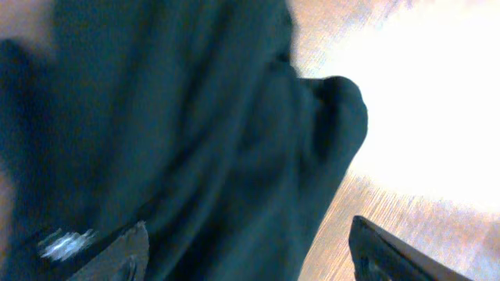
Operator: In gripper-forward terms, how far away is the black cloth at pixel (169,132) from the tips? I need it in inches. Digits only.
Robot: 4.2
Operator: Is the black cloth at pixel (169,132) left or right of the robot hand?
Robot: left
